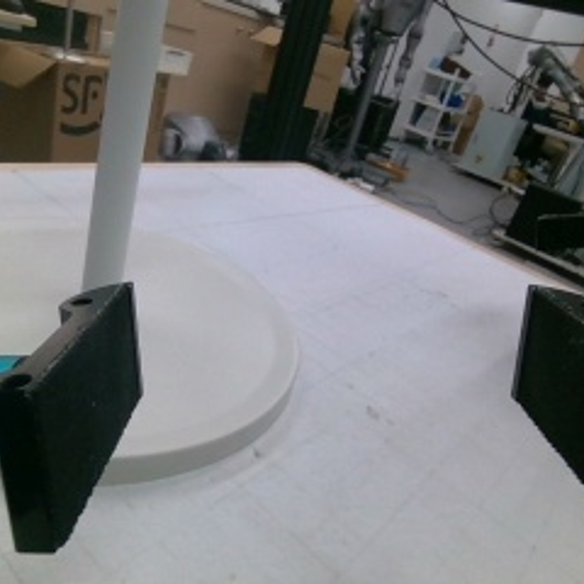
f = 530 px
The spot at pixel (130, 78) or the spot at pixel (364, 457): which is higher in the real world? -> The spot at pixel (130, 78).
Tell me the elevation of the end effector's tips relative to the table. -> 105 mm.
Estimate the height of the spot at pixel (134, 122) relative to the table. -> 106 mm.
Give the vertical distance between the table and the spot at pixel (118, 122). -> 105 mm.
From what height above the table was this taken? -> 158 mm.
